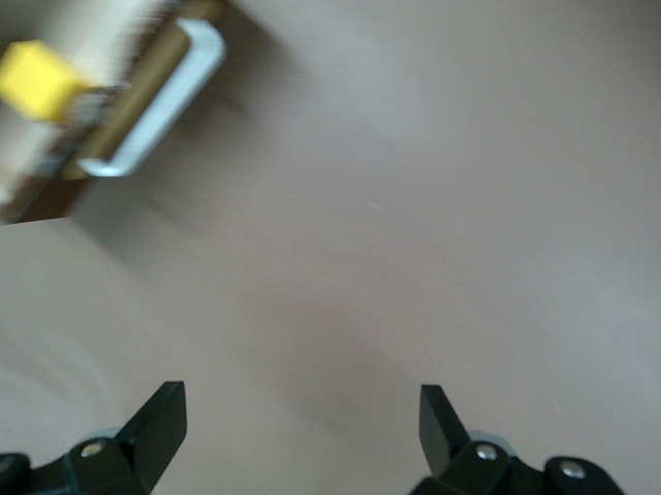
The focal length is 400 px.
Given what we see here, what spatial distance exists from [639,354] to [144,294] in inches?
25.97

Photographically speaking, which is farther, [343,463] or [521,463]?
[343,463]

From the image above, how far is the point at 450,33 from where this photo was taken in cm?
47.6

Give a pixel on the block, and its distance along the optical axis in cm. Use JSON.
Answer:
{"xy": [36, 77], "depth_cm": 34.9}

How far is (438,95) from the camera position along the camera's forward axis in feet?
1.60

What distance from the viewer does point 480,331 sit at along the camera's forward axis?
52.0 centimetres

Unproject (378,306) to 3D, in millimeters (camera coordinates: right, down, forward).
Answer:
(60, 76, 527)

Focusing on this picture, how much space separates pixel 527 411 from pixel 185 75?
56.8 centimetres

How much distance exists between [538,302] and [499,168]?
179 millimetres

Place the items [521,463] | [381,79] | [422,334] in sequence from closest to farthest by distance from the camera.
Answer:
[521,463] < [381,79] < [422,334]

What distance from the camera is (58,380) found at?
57.8 centimetres

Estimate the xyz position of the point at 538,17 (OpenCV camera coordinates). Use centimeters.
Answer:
(24.2, -27.4, 46.6)

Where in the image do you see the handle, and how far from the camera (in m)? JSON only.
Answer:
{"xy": [155, 113], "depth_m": 0.365}

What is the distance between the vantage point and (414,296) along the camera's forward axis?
521 millimetres

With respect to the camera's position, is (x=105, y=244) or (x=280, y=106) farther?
(x=105, y=244)

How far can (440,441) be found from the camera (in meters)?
0.12

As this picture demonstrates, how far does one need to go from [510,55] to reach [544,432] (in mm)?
487

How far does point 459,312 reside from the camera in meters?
0.52

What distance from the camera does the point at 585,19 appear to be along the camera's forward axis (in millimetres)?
463
